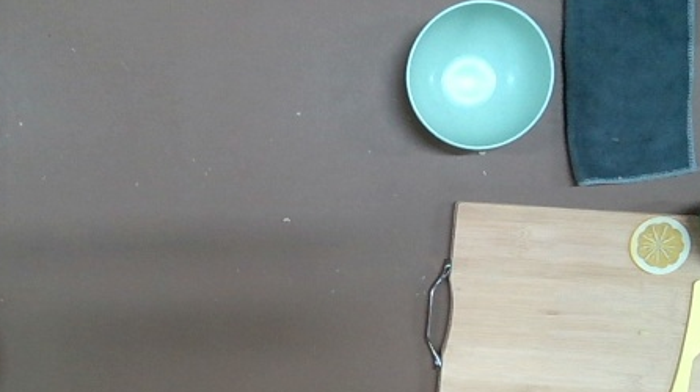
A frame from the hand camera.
Let me know the depth of the cutting board.
621 millimeters from the camera.
To pick up the pale green bowl, how wide is it across?
Maybe 132 millimeters.
Distance of the pale green bowl at x=481, y=76 relative to the cutting board at x=564, y=336?
roughly 277 millimeters
the depth at the pale green bowl?
Roughly 587 millimeters.
